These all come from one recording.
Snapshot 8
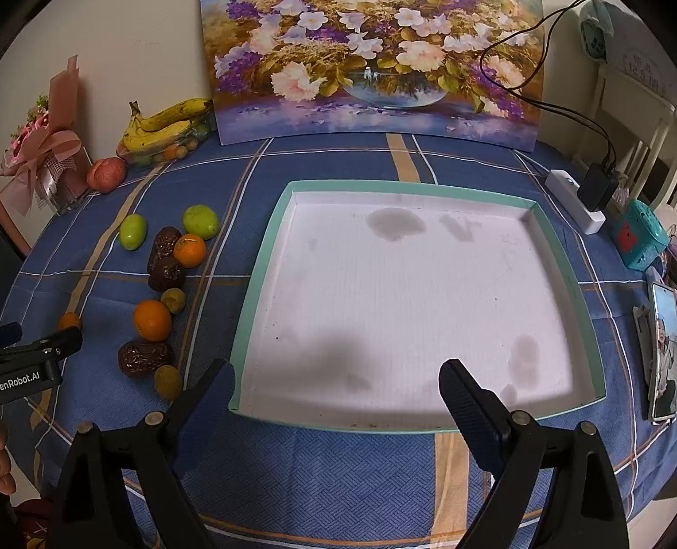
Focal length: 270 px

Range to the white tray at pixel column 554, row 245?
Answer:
Approximately 0.221 m
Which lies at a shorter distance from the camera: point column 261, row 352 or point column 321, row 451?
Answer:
Point column 321, row 451
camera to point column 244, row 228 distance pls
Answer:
Approximately 0.281 m
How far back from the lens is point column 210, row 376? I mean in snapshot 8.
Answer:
Approximately 0.085 m
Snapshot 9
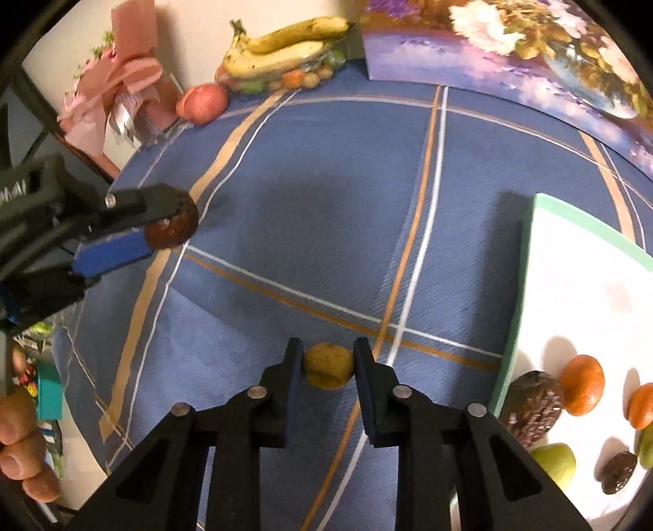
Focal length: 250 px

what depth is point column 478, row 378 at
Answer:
Approximately 0.116 m
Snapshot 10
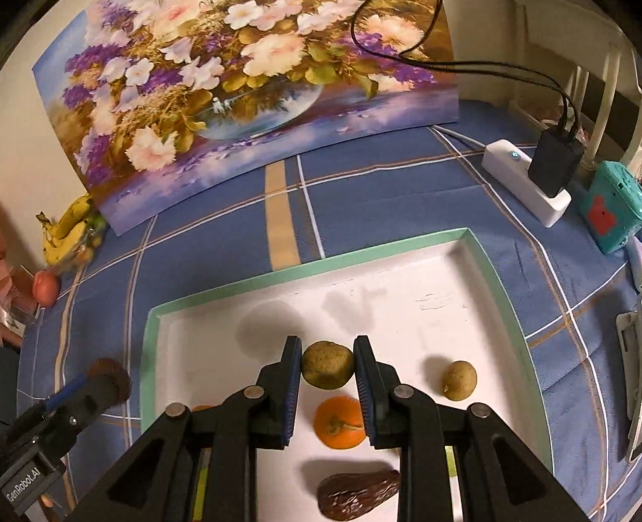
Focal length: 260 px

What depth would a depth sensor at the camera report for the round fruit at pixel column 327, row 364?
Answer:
Approximately 0.107 m
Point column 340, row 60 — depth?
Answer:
Approximately 0.246 m
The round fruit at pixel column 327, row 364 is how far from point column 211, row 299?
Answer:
Approximately 0.138 m
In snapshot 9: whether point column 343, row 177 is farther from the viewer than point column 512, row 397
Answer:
Yes
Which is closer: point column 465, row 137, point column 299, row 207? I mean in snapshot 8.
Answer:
Point column 299, row 207
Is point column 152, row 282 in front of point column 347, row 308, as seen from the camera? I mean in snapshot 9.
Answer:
No
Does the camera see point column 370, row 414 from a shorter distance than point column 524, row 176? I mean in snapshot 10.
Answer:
Yes
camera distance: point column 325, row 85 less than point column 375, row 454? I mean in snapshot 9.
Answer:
No
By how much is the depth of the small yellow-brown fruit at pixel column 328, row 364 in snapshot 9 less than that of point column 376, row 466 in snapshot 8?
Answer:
0.034 m
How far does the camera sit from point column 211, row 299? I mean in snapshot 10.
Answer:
Approximately 0.205 m
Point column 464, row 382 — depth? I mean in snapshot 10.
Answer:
Approximately 0.127 m
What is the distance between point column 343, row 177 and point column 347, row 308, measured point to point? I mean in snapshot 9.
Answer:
Approximately 0.106 m
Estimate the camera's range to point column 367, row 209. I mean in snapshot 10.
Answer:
Approximately 0.243 m
